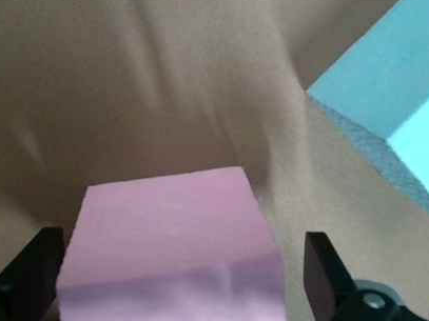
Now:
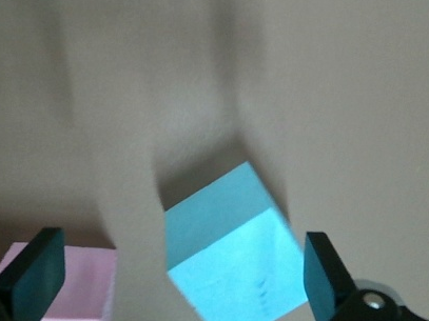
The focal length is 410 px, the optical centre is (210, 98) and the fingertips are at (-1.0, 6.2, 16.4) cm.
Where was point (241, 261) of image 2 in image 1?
out of view
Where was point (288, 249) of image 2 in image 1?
out of view
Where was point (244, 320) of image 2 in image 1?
out of view
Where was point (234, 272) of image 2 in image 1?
out of view
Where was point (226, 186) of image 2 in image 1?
[404, 18]
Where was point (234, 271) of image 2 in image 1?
out of view
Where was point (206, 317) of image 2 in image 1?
out of view
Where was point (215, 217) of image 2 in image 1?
[416, 57]
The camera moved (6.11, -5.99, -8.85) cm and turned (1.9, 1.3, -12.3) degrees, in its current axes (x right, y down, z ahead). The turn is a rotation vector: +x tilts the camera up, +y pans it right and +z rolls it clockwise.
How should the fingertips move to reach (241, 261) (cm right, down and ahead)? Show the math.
Match in image 1: out of view, so can't triangulate
Estimated depth ≈ 20.0 cm
Right of the camera = (x - centre x) · depth / focal length = (241 - 210) · 20.0 / 410 = 1.5 cm
Down from the camera = (y - centre y) · depth / focal length = (261 - 98) · 20.0 / 410 = 8.0 cm
Offset = (right, down, depth) - fingertips = (1.5, 8.0, 20.0) - (-1.0, 6.2, 16.4) = (2.5, 1.8, 3.6) cm
Between the fingers? no
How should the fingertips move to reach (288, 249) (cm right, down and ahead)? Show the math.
Match in image 1: out of view, so can't triangulate
Estimated depth ≈ 20.1 cm
Right of the camera = (x - centre x) · depth / focal length = (288 - 210) · 20.1 / 410 = 3.8 cm
Down from the camera = (y - centre y) · depth / focal length = (249 - 98) · 20.1 / 410 = 7.4 cm
Offset = (right, down, depth) - fingertips = (3.8, 7.4, 20.1) - (-1.0, 6.2, 16.4) = (4.8, 1.2, 3.7) cm
Between the fingers? no
